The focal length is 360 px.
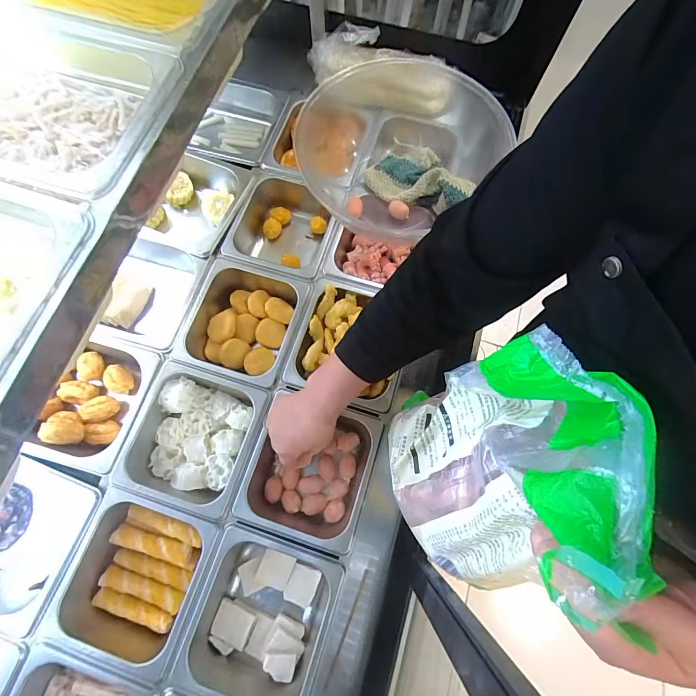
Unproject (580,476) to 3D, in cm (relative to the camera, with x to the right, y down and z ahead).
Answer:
(13.1, 7.2, 20.3)

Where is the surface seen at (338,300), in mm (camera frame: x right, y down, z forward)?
(-14, -70, 538)

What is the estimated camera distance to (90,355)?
1.773 ft

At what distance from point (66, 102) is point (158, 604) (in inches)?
23.84

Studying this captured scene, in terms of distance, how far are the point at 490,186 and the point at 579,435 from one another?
19.9 centimetres

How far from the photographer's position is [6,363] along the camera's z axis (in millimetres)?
265

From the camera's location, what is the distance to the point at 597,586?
15.0 centimetres

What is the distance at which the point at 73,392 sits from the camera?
0.533m

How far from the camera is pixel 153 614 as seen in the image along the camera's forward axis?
0.460 m

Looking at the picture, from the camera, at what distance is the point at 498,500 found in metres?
0.272

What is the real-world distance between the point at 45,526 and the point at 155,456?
18.0 centimetres

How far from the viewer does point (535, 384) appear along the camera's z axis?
0.238 metres

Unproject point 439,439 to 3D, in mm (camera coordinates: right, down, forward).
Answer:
(96, 96, 376)

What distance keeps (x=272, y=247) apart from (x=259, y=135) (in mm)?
224

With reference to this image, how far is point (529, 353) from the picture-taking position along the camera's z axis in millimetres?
245

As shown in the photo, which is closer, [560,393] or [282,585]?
[560,393]

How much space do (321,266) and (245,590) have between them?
1.521 ft

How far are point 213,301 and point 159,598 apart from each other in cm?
41.7

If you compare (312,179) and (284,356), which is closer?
(284,356)

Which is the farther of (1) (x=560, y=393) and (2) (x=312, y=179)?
(2) (x=312, y=179)

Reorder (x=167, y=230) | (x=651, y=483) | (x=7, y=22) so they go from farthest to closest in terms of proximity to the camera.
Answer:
(x=167, y=230), (x=7, y=22), (x=651, y=483)

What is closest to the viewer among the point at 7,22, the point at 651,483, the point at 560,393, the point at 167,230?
the point at 651,483

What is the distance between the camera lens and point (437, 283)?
34.0 cm
